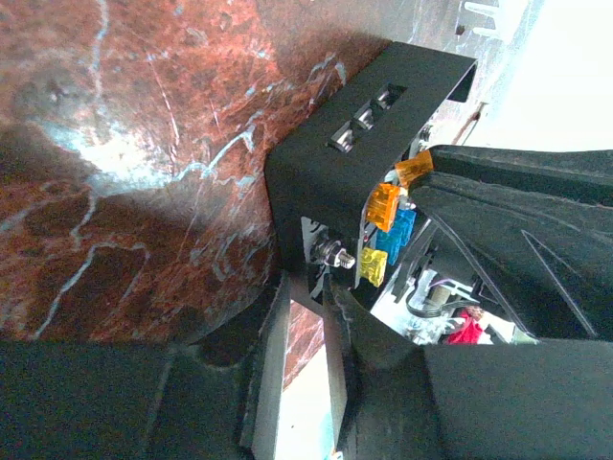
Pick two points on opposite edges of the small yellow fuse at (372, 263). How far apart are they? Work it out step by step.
Actual span: about 1.2 cm
Endpoints: (370, 281), (375, 250)
Apparent span = sqrt((375 - 370)^2 + (281 - 250)^2) = 31 px
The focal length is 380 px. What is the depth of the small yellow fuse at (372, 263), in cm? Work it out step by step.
Distance from the camera = focal length * actual span / apparent span = 380 * 1.2 / 31 = 14.7 cm
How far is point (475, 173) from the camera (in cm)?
12.3
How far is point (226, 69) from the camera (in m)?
0.08
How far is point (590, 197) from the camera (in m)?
0.11
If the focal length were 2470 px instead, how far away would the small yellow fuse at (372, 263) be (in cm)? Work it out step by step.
Distance from the camera = focal length * actual span / apparent span = 2470 * 1.2 / 31 = 95.6 cm
